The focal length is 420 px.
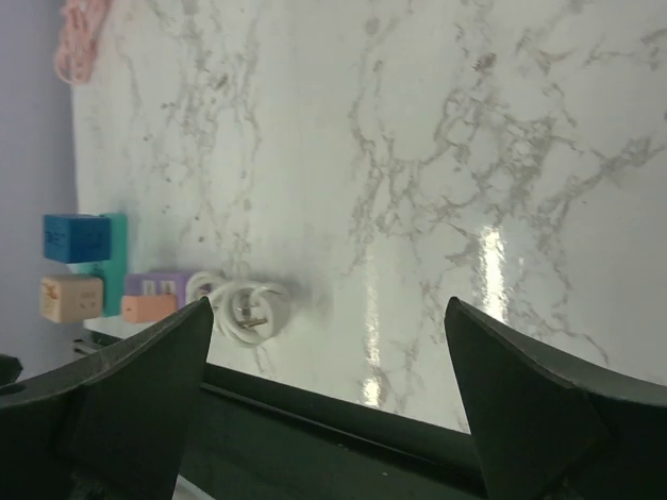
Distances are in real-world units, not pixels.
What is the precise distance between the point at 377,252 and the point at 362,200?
0.041 metres

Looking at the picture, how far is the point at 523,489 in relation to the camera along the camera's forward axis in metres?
0.089

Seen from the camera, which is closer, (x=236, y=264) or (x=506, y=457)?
(x=506, y=457)

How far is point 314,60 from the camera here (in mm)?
338

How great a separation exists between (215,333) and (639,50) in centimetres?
42.0

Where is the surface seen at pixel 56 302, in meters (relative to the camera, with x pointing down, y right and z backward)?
(0.068, -0.359, -0.533)

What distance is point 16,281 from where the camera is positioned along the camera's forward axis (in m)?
0.721

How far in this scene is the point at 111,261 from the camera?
589 mm

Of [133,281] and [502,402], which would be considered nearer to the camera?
[502,402]

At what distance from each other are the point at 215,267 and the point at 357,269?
19.6 centimetres

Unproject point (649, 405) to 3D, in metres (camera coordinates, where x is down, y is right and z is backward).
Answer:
(0.021, 0.042, -0.055)

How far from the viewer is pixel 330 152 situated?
33.1 cm

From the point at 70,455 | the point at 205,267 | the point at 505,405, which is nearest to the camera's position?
the point at 70,455

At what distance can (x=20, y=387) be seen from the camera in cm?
7.7

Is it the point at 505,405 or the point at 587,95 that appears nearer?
the point at 505,405

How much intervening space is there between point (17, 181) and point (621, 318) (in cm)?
88.7

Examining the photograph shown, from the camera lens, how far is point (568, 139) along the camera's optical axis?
218mm

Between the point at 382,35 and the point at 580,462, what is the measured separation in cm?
29.3

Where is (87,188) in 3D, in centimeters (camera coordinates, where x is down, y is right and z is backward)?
(-10.5, -42.1, -70.6)

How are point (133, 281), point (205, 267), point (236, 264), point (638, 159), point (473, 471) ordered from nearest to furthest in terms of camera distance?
point (638, 159) < point (473, 471) < point (236, 264) < point (205, 267) < point (133, 281)

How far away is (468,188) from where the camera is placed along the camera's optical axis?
0.839 ft

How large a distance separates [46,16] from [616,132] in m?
0.948

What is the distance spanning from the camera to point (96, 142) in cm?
67.1
